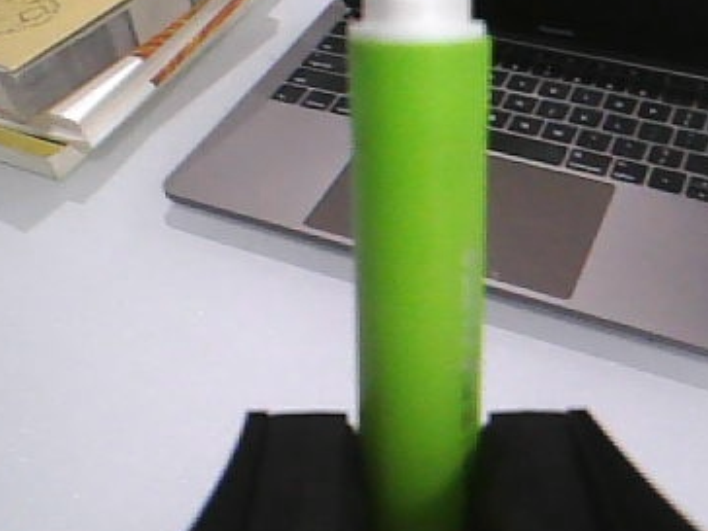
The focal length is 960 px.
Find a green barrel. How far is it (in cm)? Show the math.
Location: (419, 271)
Edge pixels: (358, 345), (481, 345)
Apparent size = 481 - 358 = 123 px
True size ≈ 1.4 cm
Depth = focal length · true size / apparent size = 960 · 1.4 / 123 = 10.9 cm
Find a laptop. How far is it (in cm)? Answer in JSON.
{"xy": [603, 74], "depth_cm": 55.2}
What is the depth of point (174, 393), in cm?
40.9
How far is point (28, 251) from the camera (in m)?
0.478
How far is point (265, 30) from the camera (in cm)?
62.2
